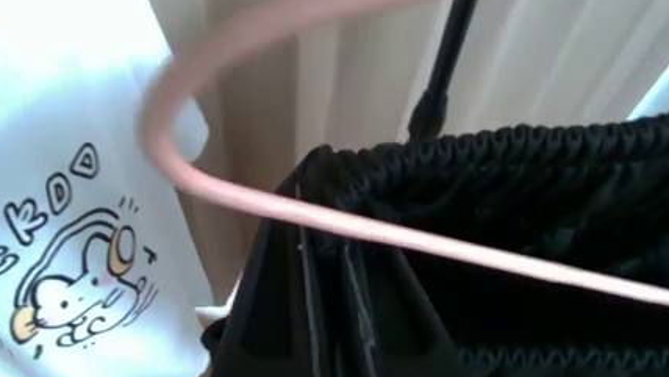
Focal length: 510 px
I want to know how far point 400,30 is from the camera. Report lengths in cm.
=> 81.7 centimeters
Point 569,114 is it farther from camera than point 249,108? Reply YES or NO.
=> YES
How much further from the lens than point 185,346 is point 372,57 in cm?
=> 13.3 centimeters
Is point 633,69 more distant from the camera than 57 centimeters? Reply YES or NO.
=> YES
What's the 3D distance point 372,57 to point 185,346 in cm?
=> 54.4 centimeters
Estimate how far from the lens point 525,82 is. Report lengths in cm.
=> 108.3 centimeters
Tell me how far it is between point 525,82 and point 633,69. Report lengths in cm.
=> 34.1 centimeters
